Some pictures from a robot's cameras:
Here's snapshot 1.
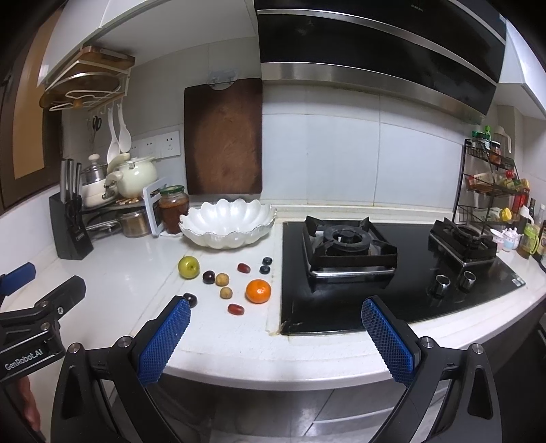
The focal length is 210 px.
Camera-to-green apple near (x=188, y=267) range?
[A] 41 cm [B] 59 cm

A

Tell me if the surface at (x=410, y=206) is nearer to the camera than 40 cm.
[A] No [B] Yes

A

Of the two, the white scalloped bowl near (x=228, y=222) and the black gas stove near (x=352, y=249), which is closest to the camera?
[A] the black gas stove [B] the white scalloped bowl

A

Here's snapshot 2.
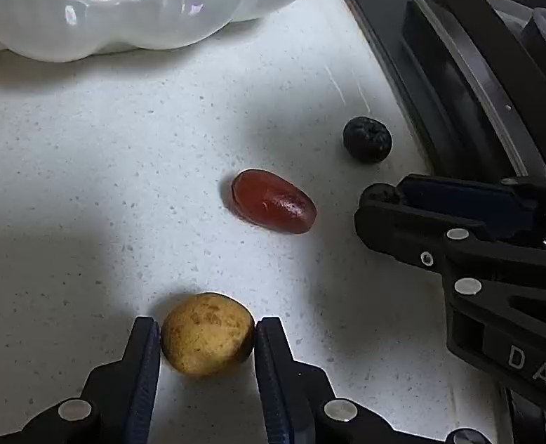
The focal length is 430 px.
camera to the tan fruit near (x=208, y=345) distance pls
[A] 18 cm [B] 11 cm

B

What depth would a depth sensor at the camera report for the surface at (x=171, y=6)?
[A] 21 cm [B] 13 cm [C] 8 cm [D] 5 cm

B

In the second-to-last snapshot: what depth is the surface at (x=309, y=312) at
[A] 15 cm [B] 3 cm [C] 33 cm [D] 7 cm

C

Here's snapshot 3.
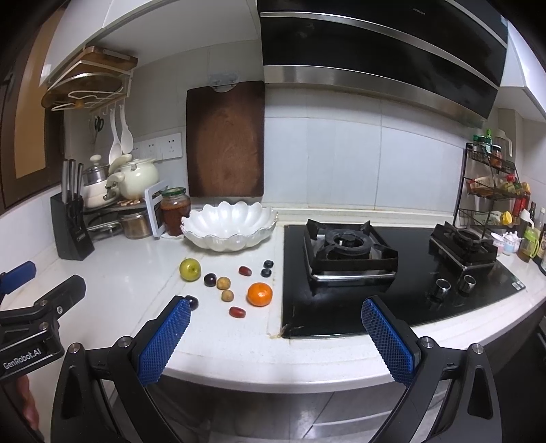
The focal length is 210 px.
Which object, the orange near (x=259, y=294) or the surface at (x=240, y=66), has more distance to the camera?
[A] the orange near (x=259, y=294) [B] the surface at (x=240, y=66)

B

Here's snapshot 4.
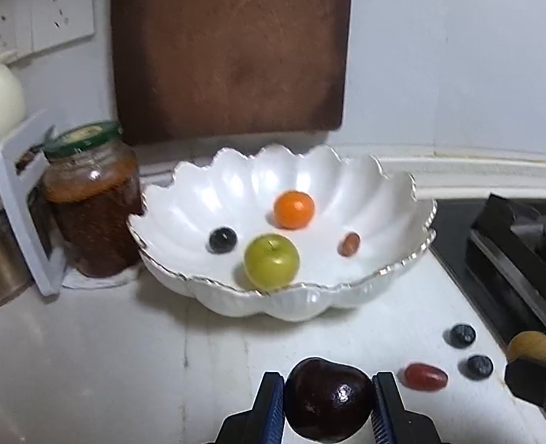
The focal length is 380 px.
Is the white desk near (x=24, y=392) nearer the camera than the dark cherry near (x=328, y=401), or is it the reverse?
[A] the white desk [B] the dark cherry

B

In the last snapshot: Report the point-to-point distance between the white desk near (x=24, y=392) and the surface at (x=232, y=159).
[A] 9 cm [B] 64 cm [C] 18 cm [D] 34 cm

D

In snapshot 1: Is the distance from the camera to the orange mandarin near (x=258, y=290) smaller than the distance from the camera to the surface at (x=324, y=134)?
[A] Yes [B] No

A

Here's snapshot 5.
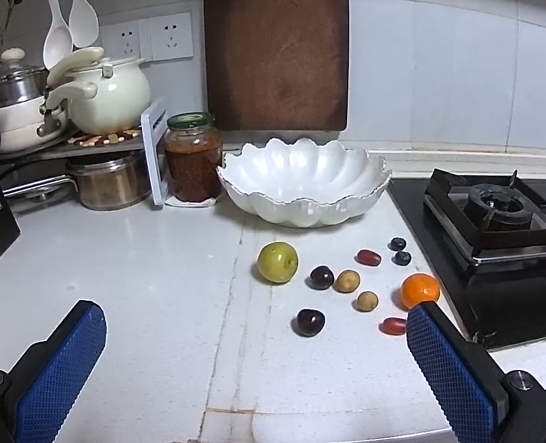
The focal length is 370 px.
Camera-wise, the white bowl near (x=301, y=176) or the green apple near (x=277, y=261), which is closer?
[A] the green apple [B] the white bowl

A

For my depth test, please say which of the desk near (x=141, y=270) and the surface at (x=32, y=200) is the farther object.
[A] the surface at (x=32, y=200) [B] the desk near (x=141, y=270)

A

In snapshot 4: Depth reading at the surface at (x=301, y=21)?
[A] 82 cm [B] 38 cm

B

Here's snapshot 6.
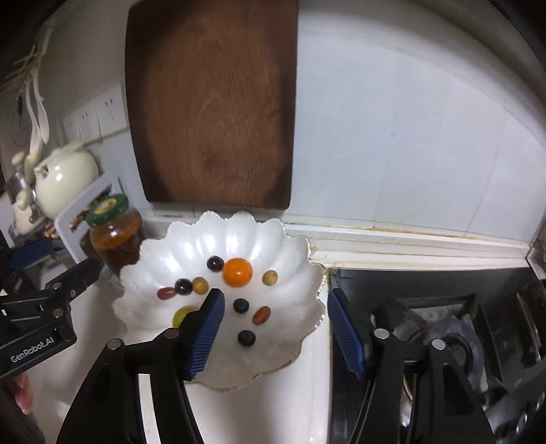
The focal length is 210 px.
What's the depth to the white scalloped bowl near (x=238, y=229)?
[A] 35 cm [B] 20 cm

A

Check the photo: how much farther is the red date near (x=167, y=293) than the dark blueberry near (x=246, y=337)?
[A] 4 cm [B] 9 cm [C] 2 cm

A

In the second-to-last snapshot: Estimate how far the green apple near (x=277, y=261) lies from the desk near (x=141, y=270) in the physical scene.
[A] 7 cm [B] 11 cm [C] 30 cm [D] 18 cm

D

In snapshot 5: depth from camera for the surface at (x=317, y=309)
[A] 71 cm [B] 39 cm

B

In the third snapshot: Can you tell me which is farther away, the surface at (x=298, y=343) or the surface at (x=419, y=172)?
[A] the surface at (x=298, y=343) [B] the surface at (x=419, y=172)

B

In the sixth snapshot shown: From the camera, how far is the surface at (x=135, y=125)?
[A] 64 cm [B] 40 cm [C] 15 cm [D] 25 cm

D

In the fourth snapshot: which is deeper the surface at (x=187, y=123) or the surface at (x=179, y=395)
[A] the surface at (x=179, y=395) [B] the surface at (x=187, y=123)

B

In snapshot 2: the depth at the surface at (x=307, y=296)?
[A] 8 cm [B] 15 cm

B

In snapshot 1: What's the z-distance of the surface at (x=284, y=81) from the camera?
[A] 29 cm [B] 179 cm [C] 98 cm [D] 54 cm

D

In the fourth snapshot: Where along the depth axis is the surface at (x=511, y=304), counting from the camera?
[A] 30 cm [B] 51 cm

A

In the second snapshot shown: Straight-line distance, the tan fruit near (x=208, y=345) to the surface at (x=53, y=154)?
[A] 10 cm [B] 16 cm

A

